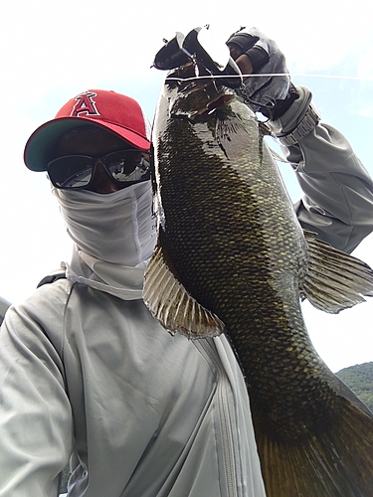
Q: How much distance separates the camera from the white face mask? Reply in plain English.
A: From where the picture was taken, the white face mask is about 31.0 inches away.
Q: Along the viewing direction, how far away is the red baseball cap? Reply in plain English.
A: The camera sees the red baseball cap at a depth of 31.1 inches.
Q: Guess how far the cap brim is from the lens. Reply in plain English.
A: The distance from the camera to the cap brim is 30.2 inches.
